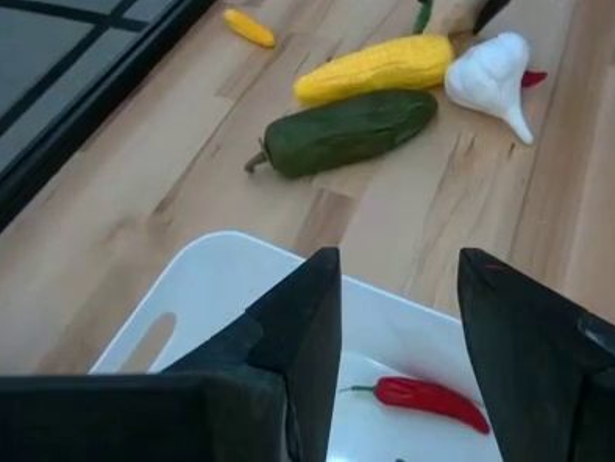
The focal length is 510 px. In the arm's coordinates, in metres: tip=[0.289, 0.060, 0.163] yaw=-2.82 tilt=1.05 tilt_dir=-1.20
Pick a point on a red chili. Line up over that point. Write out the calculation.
Red chili: at (401, 392)
Going straight down, the gripper lands at: (404, 455)
Offset right in the image ≈ 0.000 m
Offset up in the image ≈ 0.026 m
Image right, in the arm's axes = (cos(yaw), sin(yaw)) = (cos(-2.82), sin(-2.82)) = (-0.949, -0.316)
Image up, in the arm's axes = (-sin(yaw), cos(yaw)) = (0.316, -0.949)
Move = offset right × image right + offset up × image up = 0.000 × (-0.949, -0.316) + 0.026 × (0.316, -0.949) = (0.008, -0.025) m
Goal = tip + move = (0.289, 0.060) + (0.008, -0.025) = (0.297, 0.035) m
Distance to move = √(0.008² + (-0.025)²) = 0.026 m
Lined up before the move (within 0.02 m)? 0.026 ≥ 0.02, so no
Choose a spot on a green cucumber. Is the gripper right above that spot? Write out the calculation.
Green cucumber: at (336, 135)
Going straight down, the gripper lands at: (404, 455)
Offset right in the image ≈ -0.033 m
Offset up in the image ≈ 0.186 m
Image right, in the arm's axes = (cos(yaw), sin(yaw)) = (cos(-2.82), sin(-2.82)) = (-0.949, -0.316)
Image up, in the arm's axes = (-sin(yaw), cos(yaw)) = (0.316, -0.949)
Move = offset right × image right + offset up × image up = -0.033 × (-0.949, -0.316) + 0.186 × (0.316, -0.949) = (0.090, -0.166) m
Goal = tip + move = (0.289, 0.060) + (0.090, -0.166) = (0.379, -0.106) m
Distance to move = √(0.090² + (-0.166)²) = 0.189 m
Lined up (within 0.02 m)? 0.189 ≥ 0.02, so no
